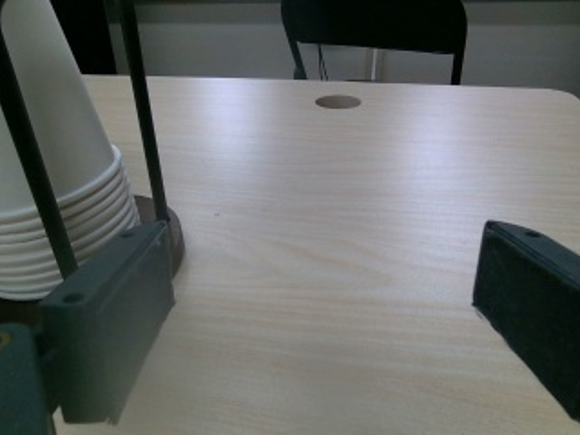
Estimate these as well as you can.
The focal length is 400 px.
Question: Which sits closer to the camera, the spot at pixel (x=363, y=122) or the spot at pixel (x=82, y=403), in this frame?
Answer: the spot at pixel (x=82, y=403)

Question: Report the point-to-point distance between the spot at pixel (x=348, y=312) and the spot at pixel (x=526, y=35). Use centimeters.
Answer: 151.8 cm

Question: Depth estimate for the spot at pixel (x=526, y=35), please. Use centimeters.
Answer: 131.1 cm

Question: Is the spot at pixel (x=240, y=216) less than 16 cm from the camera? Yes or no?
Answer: no

